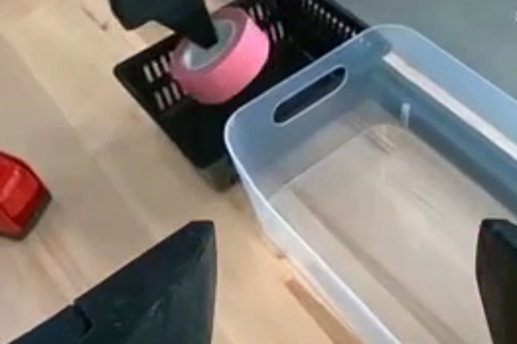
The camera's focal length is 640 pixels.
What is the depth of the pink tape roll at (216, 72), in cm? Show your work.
Actual size ~ 6.1 cm
Opposite edges: (186, 89), (257, 26)
Size in pixels = sqrt((257 - 186)**2 + (89 - 26)**2) = 95 px
Distance from the camera = focal length * actual size / size in pixels = 640 * 6.1 / 95 = 41.1 cm
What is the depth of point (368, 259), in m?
0.39
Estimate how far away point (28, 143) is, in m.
0.47
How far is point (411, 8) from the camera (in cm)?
186.8
